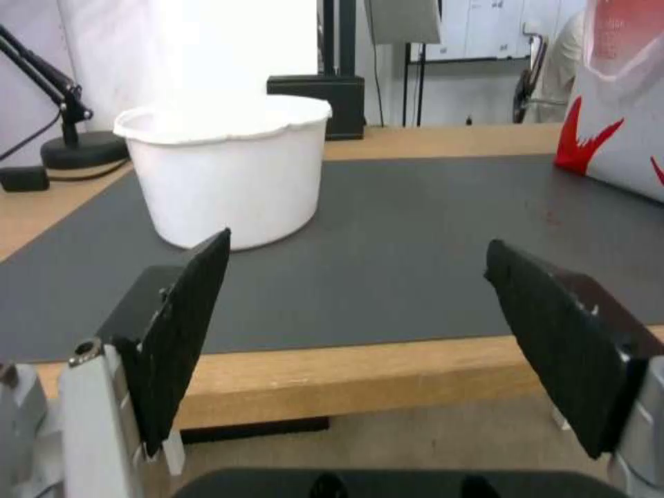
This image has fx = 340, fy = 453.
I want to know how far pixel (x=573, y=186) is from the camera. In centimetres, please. 46.9 centimetres
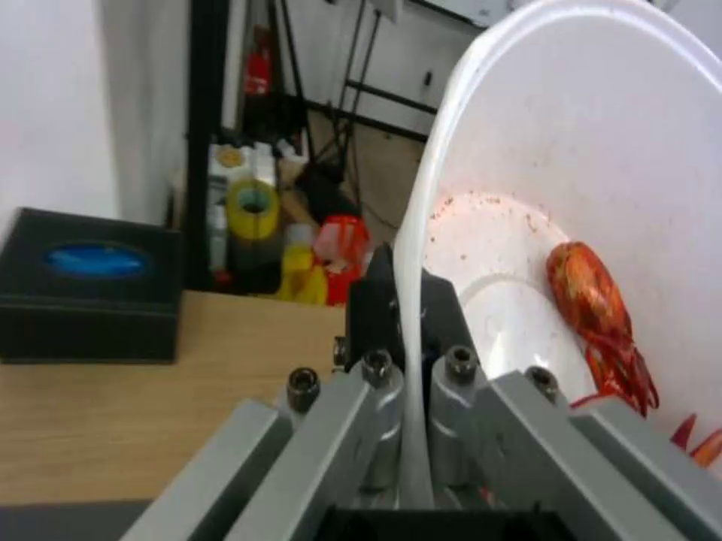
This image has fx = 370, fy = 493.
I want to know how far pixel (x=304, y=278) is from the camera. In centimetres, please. 138.0 centimetres
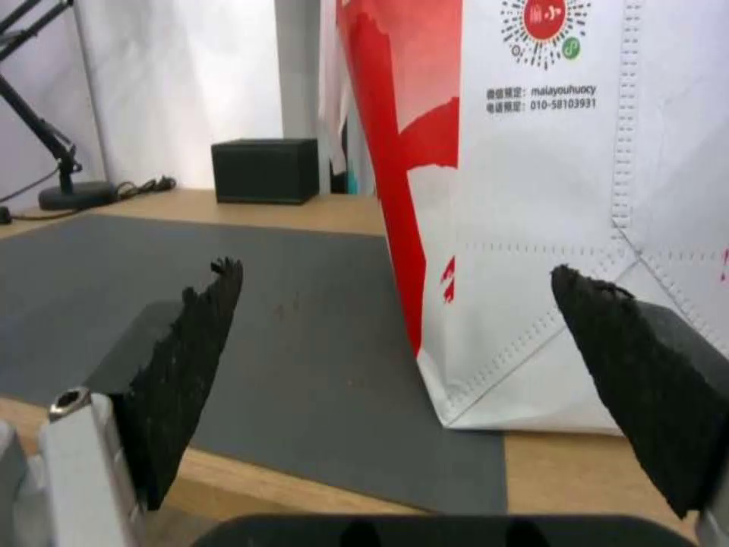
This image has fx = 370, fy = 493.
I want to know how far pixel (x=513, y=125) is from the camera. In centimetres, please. 21.7 centimetres
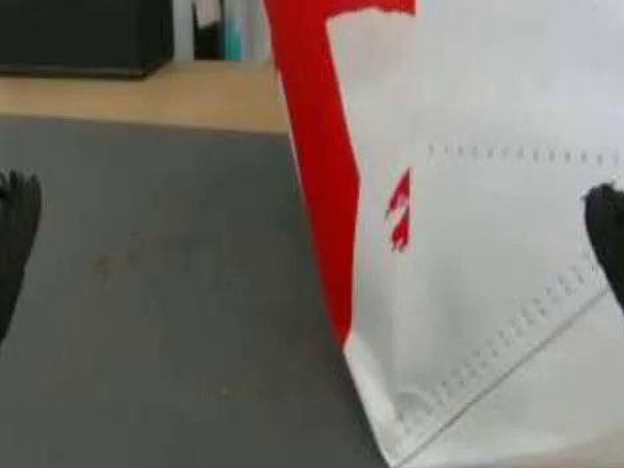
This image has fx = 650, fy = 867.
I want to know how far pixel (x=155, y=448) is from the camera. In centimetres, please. 29.5 centimetres
